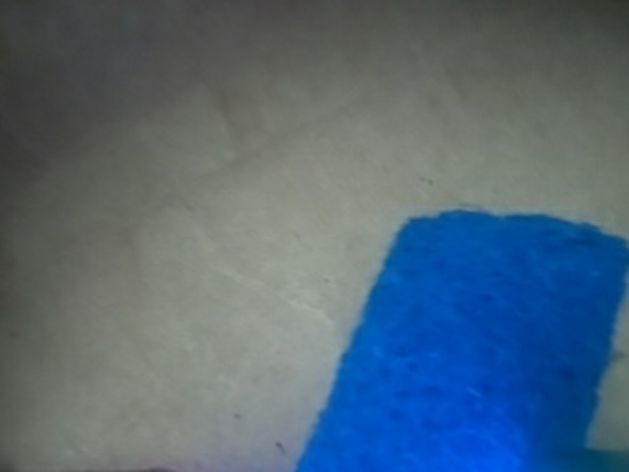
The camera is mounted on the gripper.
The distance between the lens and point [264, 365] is 0.079 m.
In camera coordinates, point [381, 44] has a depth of 0.088 m.
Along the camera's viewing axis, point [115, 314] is 0.082 m out.
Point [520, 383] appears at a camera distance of 0.065 m.
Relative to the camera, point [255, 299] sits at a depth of 0.081 m.
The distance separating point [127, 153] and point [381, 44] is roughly 0.037 m.
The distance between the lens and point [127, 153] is 0.085 m.
